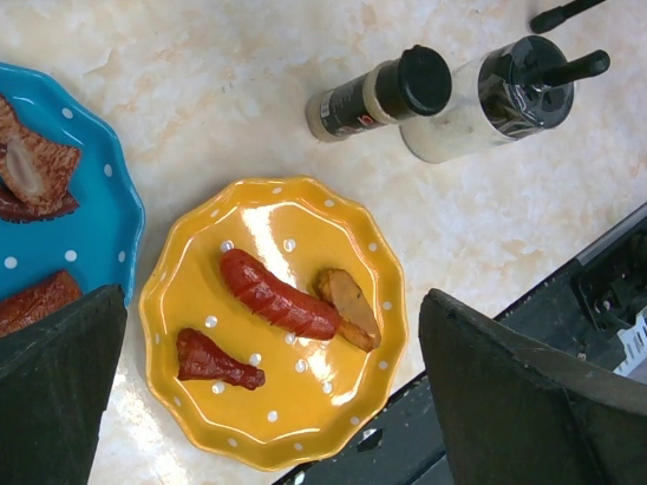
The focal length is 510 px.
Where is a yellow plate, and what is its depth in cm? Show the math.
Location: (281, 425)
Edge pixels: (259, 179), (289, 464)
Span in pixels = sqrt((289 - 259)^2 + (464 - 179)^2) = 287 px
Real span: about 19.2 cm
Distance = focal length * real span / span in pixels = 510 * 19.2 / 287 = 34.1 cm
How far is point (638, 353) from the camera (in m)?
0.504
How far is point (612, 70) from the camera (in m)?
0.524
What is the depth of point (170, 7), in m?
0.351
